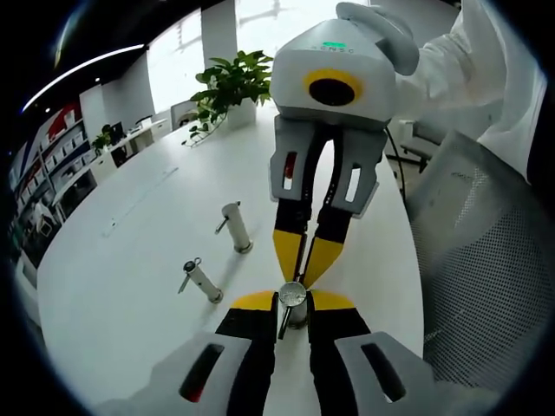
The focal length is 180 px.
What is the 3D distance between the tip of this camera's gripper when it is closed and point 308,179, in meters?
0.083

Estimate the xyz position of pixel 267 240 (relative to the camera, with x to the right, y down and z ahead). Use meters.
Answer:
(-0.029, 0.039, 0.240)

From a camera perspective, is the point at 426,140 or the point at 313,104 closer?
the point at 313,104

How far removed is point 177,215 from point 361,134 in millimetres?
319

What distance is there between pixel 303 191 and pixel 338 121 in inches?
2.12

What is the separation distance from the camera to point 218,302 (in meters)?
0.174

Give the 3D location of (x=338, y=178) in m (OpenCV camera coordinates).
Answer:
(0.033, -0.022, 0.120)

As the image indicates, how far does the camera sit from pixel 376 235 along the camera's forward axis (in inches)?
9.17

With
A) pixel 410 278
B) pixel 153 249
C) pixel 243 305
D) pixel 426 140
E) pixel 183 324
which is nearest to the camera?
pixel 243 305

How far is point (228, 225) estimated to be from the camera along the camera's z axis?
7.73 inches

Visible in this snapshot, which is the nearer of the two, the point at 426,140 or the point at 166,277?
the point at 166,277

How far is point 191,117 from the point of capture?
1.491 m

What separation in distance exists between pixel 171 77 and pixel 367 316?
13.332ft

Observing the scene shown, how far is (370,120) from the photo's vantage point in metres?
0.092

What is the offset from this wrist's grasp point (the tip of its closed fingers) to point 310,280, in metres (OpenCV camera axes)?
(0.012, -0.008, 0.013)

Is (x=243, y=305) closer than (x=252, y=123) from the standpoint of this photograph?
Yes

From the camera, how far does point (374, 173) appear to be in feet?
0.375

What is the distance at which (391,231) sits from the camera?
0.235 meters

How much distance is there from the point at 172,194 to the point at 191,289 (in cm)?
25.7

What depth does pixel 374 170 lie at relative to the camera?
0.375 ft

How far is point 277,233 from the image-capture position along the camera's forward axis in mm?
128

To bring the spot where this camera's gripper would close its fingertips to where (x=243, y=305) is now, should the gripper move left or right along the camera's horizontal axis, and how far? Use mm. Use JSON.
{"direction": "left", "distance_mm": 28}

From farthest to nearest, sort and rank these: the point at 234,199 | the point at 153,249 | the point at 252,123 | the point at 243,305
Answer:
1. the point at 252,123
2. the point at 234,199
3. the point at 153,249
4. the point at 243,305

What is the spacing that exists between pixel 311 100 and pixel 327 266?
0.354ft

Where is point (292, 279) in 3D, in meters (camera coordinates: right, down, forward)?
(0.002, 0.051, 0.131)

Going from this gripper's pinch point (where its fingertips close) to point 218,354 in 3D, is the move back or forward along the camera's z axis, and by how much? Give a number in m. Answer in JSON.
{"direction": "back", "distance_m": 0.067}

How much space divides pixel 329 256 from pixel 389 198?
0.235 meters
